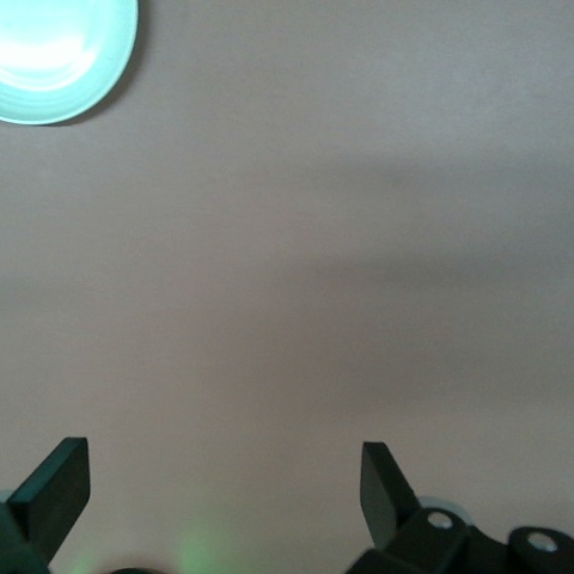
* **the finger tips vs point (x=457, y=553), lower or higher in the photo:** higher
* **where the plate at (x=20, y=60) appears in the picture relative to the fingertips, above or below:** above
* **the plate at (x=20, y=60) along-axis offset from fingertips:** 0.267 meters
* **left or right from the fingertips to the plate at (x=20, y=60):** left
